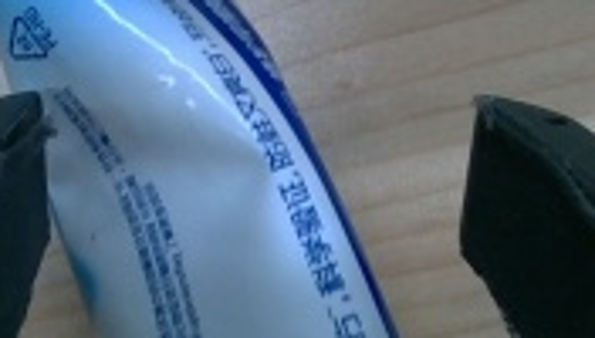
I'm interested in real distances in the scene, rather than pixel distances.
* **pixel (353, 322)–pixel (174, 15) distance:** 4.6 centimetres.
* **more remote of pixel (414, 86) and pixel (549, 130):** Pixel (414, 86).
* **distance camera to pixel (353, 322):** 9.3 centimetres.
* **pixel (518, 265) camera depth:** 9.3 centimetres.
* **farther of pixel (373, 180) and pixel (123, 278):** Pixel (373, 180).
